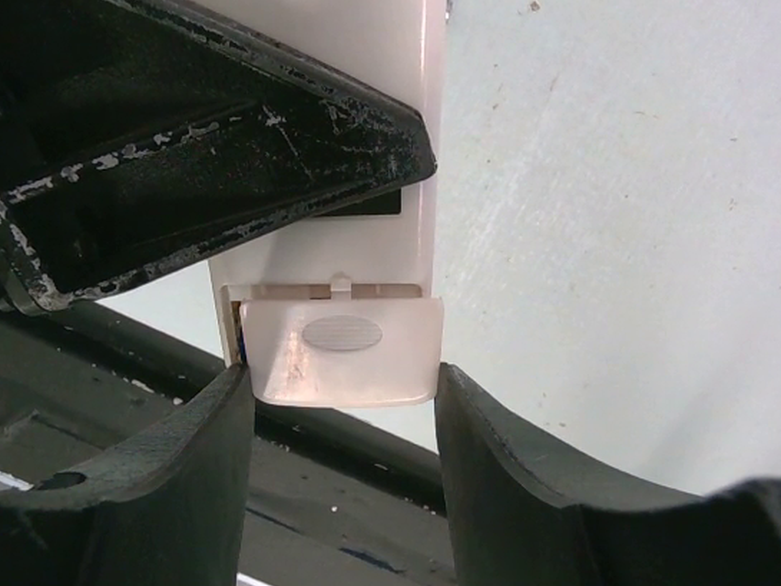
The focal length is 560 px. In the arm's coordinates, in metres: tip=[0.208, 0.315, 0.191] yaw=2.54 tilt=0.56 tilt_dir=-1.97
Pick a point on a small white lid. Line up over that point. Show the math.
Small white lid: at (317, 353)
Going straight down, the gripper lands at: (345, 373)
Gap right in the picture ≈ -0.004 m
Gap up in the picture ≈ 0.012 m
Picture right, in the arm's axes = (cos(yaw), sin(yaw)) = (cos(2.54), sin(2.54)) = (-0.824, 0.566)
Picture up, in the arm's axes = (-sin(yaw), cos(yaw)) = (-0.566, -0.824)
Move = gap right × picture right + gap up × picture up = -0.004 × (-0.824, 0.566) + 0.012 × (-0.566, -0.824) = (-0.003, -0.012) m
New position = tip + move = (0.208, 0.315) + (-0.003, -0.012) = (0.205, 0.303) m
Length of the move = √((-0.003)² + (-0.012)²) = 0.012 m
Lined up to begin with (within 0.02 m)? 0.012 < 0.02, so yes
